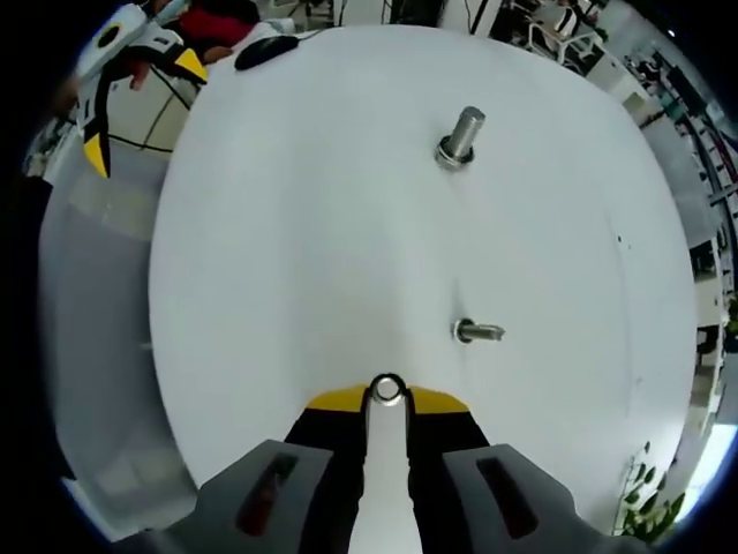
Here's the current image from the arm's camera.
Query: What's the depth of the washer at pixel (389, 391) in this frame, in cm?
Result: roughly 13.0 cm
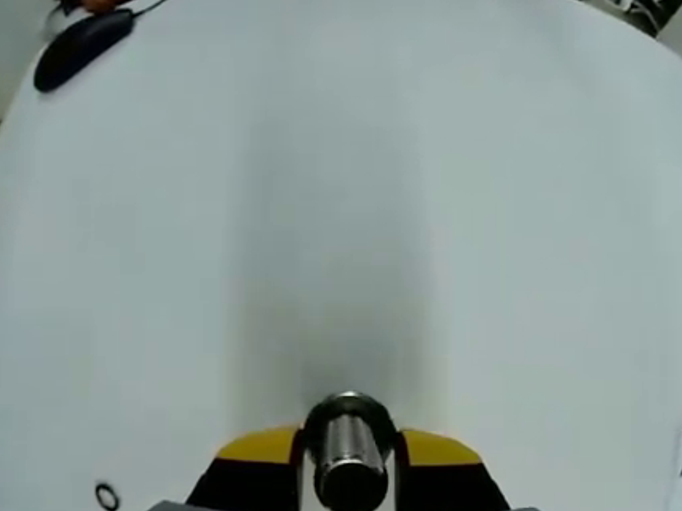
Query: What's the depth of point (150, 64) in this frame, in cm?
Result: roughly 19.1 cm
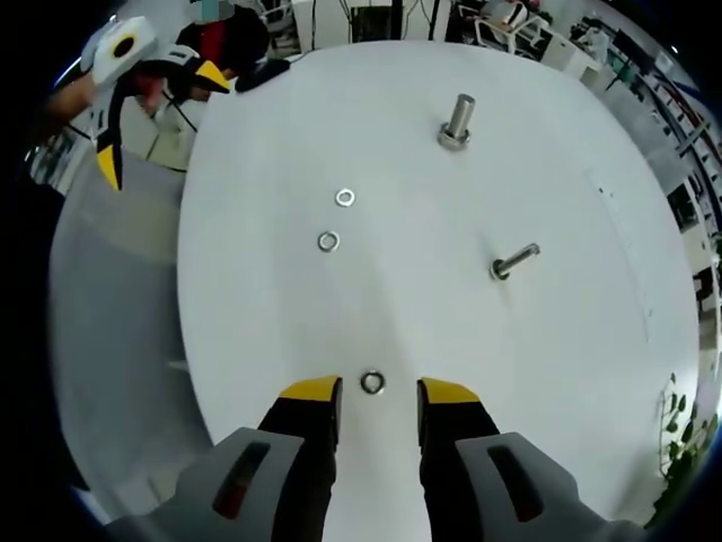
Query: What's the depth of the large upright bolt at pixel (456, 122) in this frame, in cm?
Result: roughly 19.6 cm
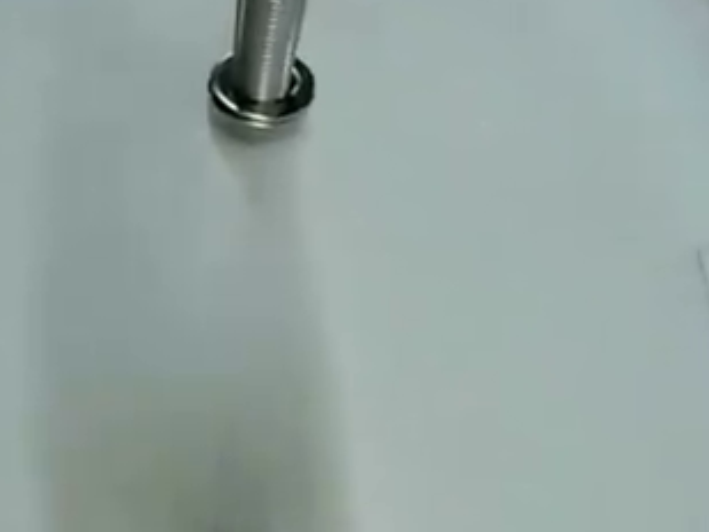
Query: What's the depth of point (317, 37) in this frame, in cm?
Result: roughly 20.1 cm
